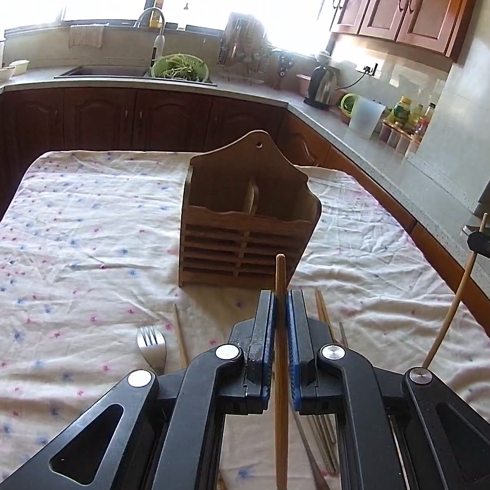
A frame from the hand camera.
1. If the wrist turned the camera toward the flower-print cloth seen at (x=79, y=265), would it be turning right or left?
left
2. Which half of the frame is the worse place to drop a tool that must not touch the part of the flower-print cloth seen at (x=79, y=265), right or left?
left
